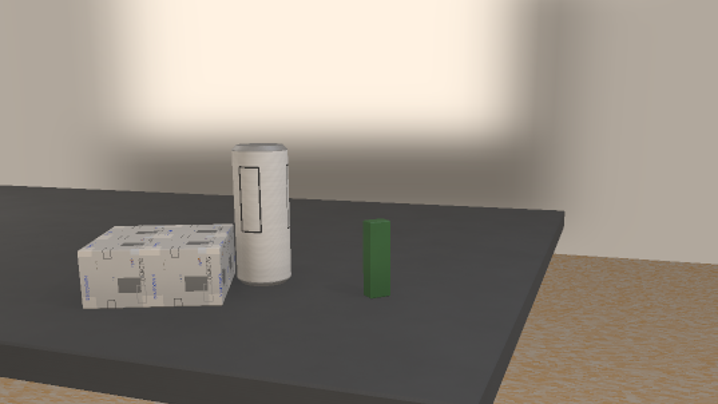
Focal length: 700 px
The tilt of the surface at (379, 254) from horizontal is 90°.
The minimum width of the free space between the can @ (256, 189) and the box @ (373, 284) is 8.7 cm.
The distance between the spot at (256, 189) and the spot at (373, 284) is 14.2 cm.
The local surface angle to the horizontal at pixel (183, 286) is 90°.
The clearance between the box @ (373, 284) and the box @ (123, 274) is 12.6 cm.
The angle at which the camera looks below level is 8°.
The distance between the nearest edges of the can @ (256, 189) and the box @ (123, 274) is 0.5 cm.
